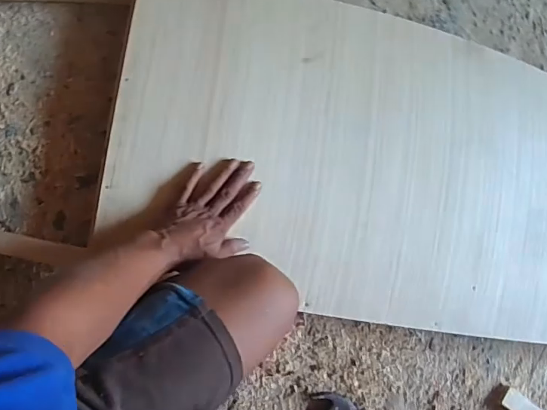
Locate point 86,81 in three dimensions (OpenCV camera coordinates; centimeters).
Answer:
(-30.2, -21.0, 70.5)

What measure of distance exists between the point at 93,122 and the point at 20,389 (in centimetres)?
56.3

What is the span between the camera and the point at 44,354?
26.6 cm

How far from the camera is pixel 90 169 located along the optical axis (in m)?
0.696

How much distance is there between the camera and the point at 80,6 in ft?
2.331

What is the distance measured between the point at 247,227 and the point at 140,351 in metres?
0.266

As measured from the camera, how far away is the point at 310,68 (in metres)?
0.681

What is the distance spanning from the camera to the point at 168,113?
0.648 m

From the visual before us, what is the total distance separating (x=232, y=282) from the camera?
508 millimetres

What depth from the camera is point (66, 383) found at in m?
0.273

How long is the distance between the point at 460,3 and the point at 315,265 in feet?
1.977

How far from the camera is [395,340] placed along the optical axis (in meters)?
0.766

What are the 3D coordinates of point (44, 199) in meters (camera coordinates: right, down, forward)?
(-0.368, -0.011, 0.686)

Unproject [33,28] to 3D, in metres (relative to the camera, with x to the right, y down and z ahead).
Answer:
(-0.401, -0.322, 0.691)

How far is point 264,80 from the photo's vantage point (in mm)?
669

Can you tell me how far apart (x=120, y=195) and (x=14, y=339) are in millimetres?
389

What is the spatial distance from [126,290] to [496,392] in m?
0.767
